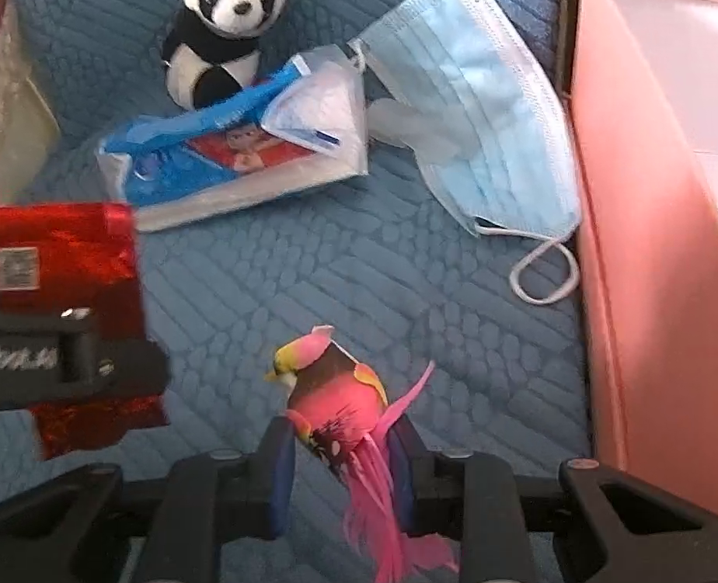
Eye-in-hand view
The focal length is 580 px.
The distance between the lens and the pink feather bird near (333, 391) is 131 mm.
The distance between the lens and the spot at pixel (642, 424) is 177 mm.
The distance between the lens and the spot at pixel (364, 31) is 300 mm.
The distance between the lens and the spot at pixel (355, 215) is 328 mm.
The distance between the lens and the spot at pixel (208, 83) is 295 mm.
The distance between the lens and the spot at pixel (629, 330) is 198 mm.
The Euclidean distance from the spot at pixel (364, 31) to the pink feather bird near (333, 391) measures 238 mm.
